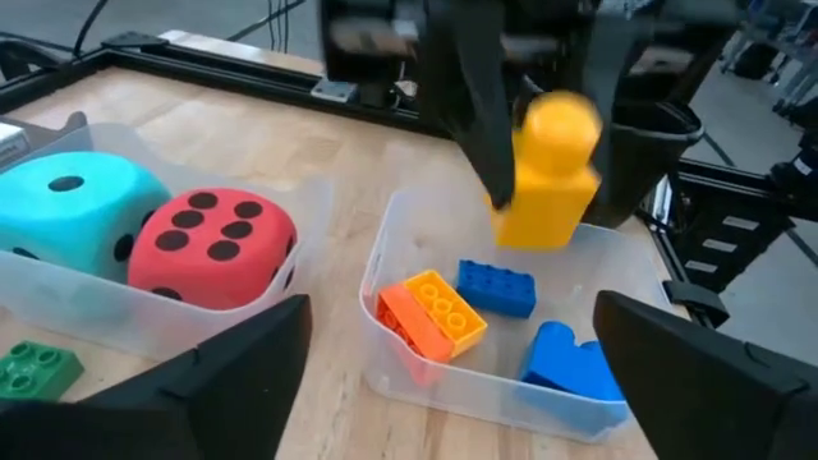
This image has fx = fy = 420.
Operator: moving the gripper 9cm forward: do the fingertips end up past the yellow brick located at (548, 173)? True or false?
Robot: True
Operator: What camera-frame translation would place the orange brick located at (433, 313) exactly where the yellow brick located at (548, 173) is (left/right, up/down, forward/back)?
Robot: Right 3.4cm, up 7.8cm and back 14.1cm
